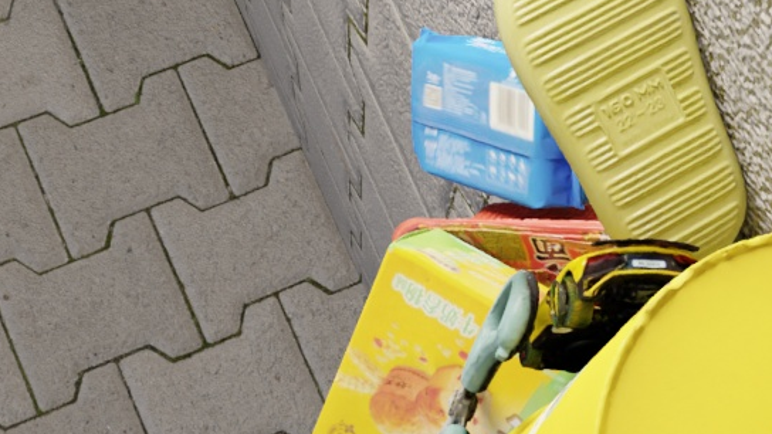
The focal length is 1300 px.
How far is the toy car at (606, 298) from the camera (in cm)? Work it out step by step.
Endpoints: (523, 365), (657, 240)
Actual size ≈ 9.1 cm
Size in pixels = √((657 − 523)² + (365 − 240)²) = 183 px
Distance = focal length × actual size / size in pixels = 1300 × 9.1 / 183 = 64.6 cm
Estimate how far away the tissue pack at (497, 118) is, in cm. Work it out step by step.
Endpoints: (425, 29), (525, 207)
Actual size ≈ 13.2 cm
Size in pixels = √((525 − 425)² + (207 − 29)²) = 204 px
Distance = focal length × actual size / size in pixels = 1300 × 13.2 / 204 = 84.1 cm
